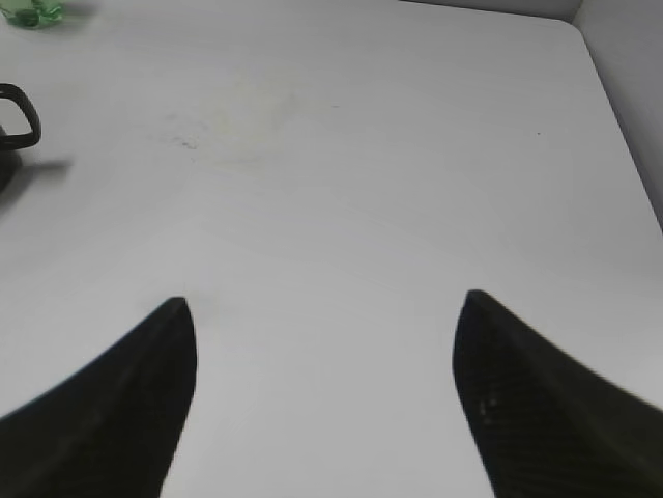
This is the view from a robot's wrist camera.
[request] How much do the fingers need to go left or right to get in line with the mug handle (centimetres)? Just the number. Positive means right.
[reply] -23.0
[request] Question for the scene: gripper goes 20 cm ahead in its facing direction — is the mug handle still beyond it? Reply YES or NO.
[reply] YES.
